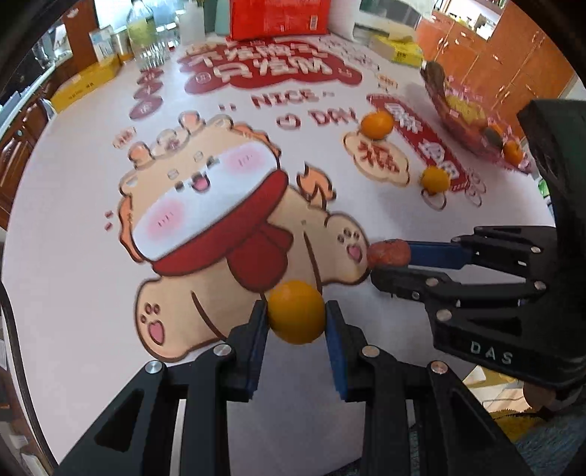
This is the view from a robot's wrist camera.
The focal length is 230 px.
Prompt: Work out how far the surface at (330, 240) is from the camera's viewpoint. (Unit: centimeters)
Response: 19.3 cm.

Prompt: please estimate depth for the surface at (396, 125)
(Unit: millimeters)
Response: 286 mm.

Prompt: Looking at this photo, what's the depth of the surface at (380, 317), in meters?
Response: 0.171 m.

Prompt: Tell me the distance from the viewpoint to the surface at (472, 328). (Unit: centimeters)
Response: 6.6 cm.

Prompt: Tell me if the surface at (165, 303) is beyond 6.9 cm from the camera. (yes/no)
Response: Yes.

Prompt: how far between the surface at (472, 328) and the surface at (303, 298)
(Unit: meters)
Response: 0.079 m.

